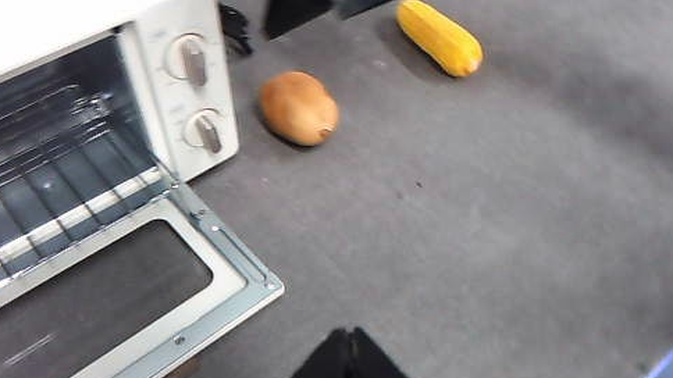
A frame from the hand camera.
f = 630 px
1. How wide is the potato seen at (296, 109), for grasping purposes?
8.5 centimeters
